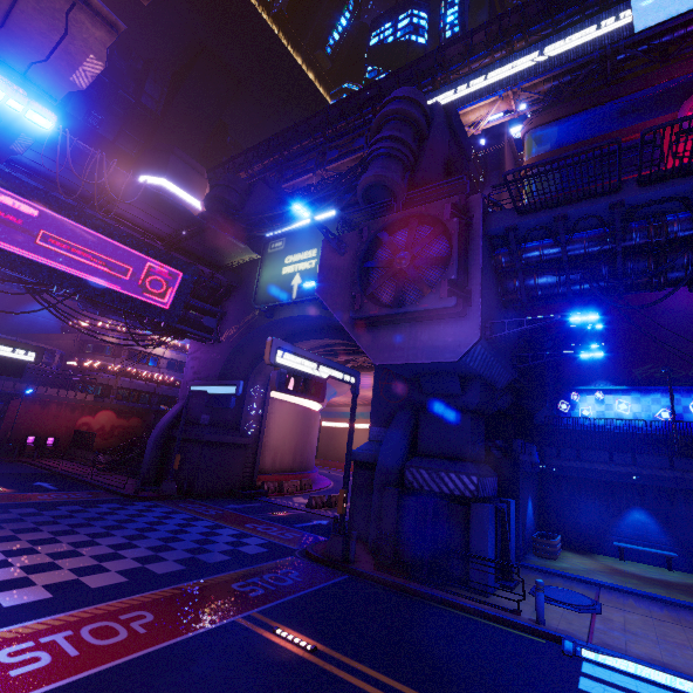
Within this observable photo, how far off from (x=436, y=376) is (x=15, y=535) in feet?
53.9

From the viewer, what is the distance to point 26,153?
17.6 m

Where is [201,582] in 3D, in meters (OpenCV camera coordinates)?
(-4.26, 6.96, 11.15)

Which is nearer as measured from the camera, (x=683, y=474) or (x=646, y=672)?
(x=646, y=672)

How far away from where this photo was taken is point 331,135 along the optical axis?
51422 mm

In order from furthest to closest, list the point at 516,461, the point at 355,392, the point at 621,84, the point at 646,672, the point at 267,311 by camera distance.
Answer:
the point at 621,84 → the point at 267,311 → the point at 516,461 → the point at 355,392 → the point at 646,672

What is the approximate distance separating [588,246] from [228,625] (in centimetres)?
1509

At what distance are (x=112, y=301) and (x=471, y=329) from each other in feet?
68.0

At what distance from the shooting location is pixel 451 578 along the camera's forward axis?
41.4 feet

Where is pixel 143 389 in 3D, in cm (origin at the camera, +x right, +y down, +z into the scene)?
(-2471, 518, 4591)

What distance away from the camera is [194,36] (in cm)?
6646

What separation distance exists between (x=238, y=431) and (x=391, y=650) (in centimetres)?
2199

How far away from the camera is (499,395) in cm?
2067

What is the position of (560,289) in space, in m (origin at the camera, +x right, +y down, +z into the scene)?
(7.92, -2.11, 13.78)

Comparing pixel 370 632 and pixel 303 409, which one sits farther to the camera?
pixel 303 409

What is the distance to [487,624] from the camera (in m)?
10.3

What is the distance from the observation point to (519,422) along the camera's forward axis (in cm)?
1897

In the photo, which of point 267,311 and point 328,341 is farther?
point 328,341

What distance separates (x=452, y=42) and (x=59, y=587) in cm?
5279

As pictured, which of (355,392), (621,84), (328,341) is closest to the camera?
(355,392)

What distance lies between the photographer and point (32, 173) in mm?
18472

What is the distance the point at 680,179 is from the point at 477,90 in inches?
1416

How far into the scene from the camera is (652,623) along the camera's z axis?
36.5ft
